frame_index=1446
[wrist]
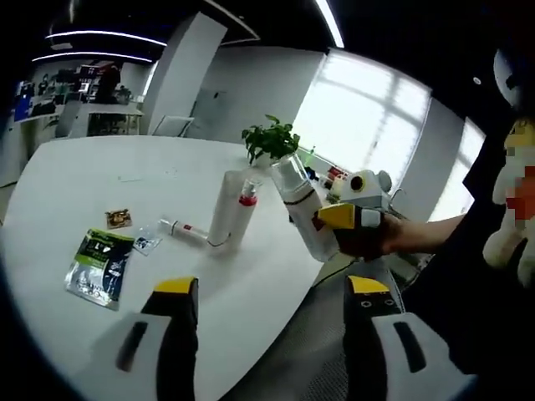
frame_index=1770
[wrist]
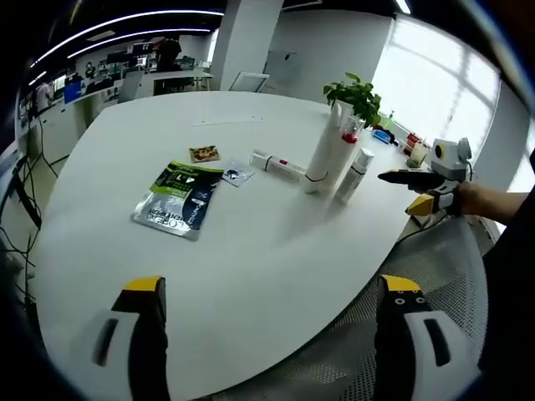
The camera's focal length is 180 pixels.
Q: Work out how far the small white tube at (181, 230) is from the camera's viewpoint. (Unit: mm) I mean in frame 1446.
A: about 333 millimeters
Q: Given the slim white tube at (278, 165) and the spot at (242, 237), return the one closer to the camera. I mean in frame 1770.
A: the spot at (242, 237)
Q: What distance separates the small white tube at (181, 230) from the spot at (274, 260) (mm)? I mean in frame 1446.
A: about 227 millimeters
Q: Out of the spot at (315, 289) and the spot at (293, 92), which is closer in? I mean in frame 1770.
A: the spot at (315, 289)
